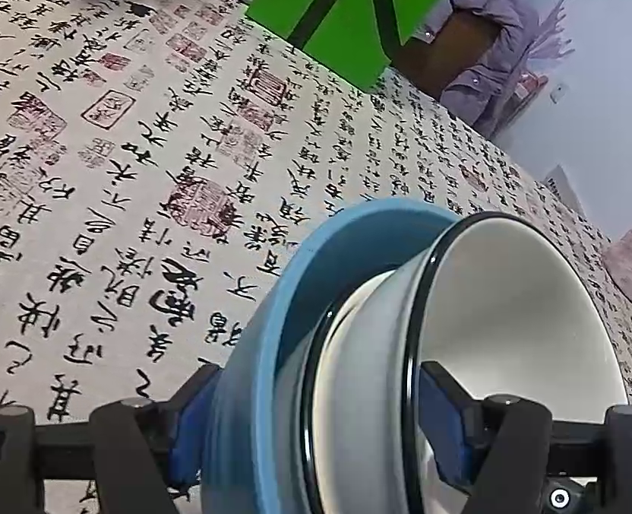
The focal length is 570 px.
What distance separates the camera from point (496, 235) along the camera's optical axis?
15.4cm

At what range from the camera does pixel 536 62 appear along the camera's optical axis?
7.498 feet

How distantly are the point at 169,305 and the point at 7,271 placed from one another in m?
0.090

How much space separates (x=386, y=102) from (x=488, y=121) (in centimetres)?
80.5

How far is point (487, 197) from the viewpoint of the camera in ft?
2.210

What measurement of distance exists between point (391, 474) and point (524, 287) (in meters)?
0.089

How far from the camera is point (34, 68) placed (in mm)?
348

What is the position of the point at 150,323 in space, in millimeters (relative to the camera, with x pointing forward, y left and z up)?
(284, 86, -35)

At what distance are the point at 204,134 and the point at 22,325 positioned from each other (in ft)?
0.747

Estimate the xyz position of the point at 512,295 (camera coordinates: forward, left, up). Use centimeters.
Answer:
(17.1, -6.2, -1.2)

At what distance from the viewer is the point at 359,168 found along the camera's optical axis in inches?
20.72

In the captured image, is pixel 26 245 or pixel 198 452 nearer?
pixel 198 452

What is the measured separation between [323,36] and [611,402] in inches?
22.17

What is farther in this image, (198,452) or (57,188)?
(57,188)

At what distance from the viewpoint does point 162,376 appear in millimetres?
269

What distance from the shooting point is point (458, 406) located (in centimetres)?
11.0

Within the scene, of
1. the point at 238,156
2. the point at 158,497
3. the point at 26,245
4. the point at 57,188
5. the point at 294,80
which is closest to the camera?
the point at 158,497

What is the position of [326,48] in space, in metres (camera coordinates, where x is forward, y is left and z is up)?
(0.633, -0.012, 0.243)

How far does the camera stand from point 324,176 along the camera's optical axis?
0.477 meters

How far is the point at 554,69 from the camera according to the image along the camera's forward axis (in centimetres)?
212.1

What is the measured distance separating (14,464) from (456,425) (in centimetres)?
8.1

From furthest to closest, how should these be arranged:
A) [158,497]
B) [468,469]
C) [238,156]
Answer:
[238,156] → [468,469] → [158,497]

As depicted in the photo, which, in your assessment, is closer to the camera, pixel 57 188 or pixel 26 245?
pixel 26 245
